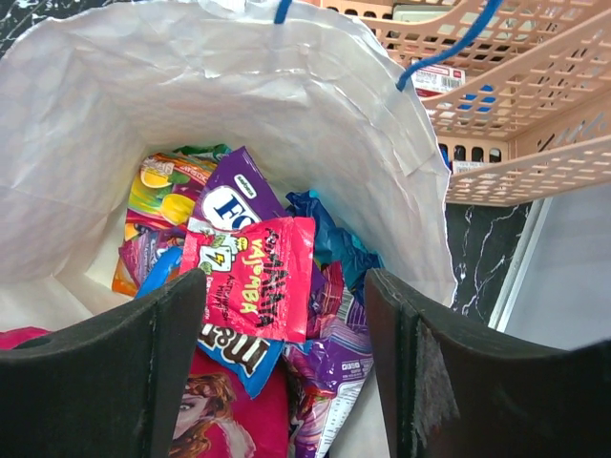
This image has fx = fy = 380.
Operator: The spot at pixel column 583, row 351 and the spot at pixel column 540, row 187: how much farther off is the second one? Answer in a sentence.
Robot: Taking the spot at pixel column 583, row 351 as the reference, the spot at pixel column 540, row 187 is farther away by 0.318 metres.
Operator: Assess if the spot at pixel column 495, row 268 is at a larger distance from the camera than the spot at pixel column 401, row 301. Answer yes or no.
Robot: Yes
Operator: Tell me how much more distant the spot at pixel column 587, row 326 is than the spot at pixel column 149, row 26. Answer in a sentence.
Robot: Depth-wise, the spot at pixel column 587, row 326 exceeds the spot at pixel column 149, row 26 by 0.211 metres.
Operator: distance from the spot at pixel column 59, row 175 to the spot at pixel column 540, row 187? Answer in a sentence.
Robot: As the crow flies, the spot at pixel column 59, row 175 to the spot at pixel column 540, row 187 is 0.400 metres.
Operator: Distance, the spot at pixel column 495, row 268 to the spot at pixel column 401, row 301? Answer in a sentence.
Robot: The direct distance between the spot at pixel column 495, row 268 and the spot at pixel column 401, row 301 works out to 0.409 metres.
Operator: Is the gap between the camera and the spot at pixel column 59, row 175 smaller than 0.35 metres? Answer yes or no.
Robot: Yes
